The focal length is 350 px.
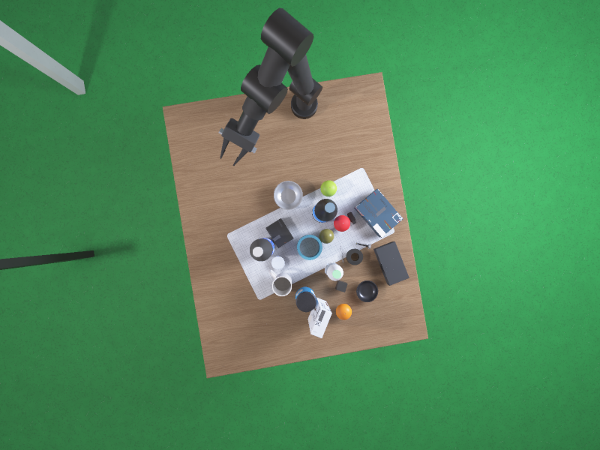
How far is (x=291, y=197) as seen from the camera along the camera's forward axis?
134.7cm

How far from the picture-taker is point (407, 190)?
2.133m

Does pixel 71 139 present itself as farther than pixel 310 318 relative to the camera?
Yes

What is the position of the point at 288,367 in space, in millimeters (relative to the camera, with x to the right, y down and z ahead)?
(-70, 859, 2095)

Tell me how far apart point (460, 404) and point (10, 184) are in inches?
118.64

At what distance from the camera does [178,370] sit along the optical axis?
2.079 meters

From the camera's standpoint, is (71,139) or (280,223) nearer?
(280,223)

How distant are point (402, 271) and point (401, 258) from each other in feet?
0.168

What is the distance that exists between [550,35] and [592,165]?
2.790ft

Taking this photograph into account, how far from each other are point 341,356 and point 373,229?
109.3 cm

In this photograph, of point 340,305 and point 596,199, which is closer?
point 340,305

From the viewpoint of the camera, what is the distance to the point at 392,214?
1.317 m

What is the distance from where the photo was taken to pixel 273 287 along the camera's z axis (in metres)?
1.262

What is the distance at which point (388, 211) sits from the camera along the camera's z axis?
1.317 meters

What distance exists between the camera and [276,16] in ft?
2.360

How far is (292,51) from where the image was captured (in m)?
0.729

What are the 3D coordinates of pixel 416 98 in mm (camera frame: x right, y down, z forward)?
(719, -779, 2146)
